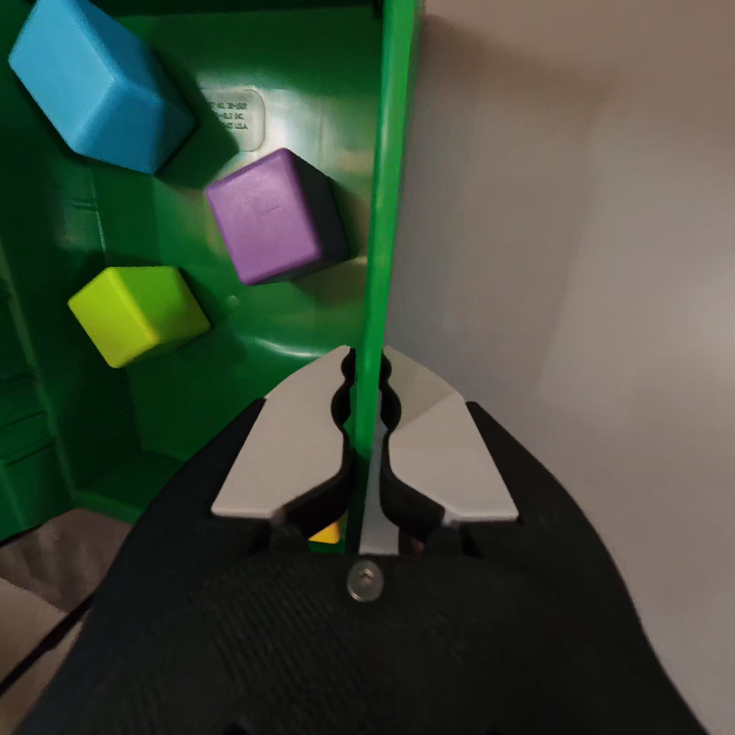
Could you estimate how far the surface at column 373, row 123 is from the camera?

The picture puts the surface at column 373, row 123 at a depth of 13.5 cm.

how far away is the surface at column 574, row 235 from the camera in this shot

From the viewpoint of this photo, the surface at column 574, row 235 is 14.0 cm away.

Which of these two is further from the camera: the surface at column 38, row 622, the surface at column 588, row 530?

Between the surface at column 38, row 622 and the surface at column 588, row 530, the greater distance from the camera belongs to the surface at column 38, row 622.

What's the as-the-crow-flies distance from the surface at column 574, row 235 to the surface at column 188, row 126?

Going straight from the surface at column 574, row 235 to the surface at column 188, row 126 covers 18.8 cm.

